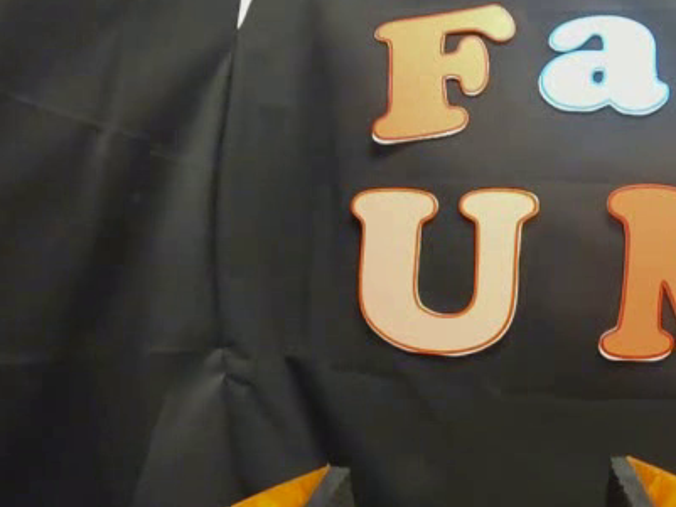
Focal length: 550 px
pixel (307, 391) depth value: 98.1 cm
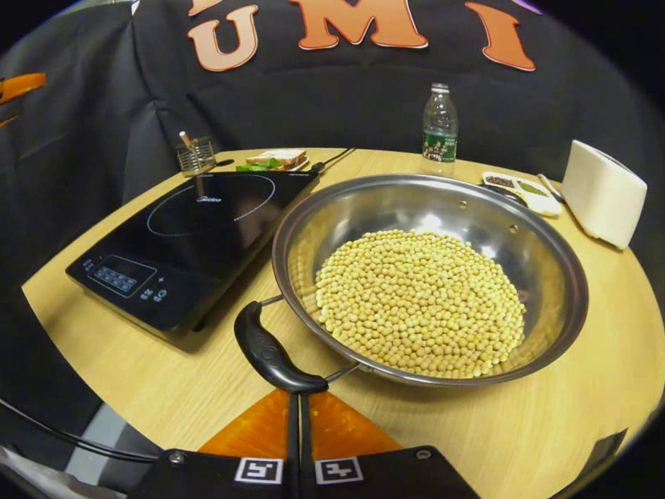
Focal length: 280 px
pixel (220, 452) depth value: 6.5 cm
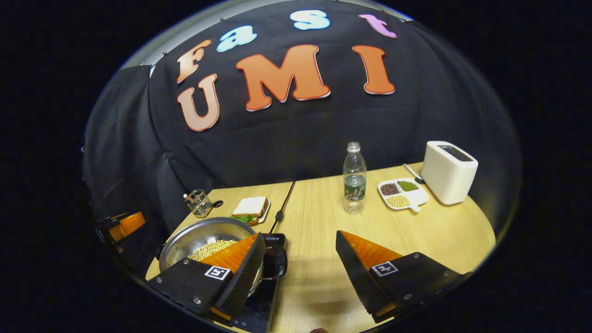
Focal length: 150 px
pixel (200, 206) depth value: 46.3 cm
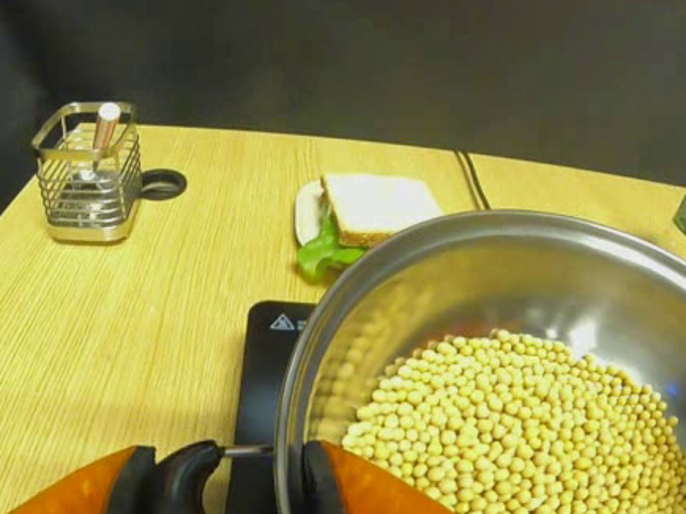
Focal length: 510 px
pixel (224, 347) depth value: 33.4 cm
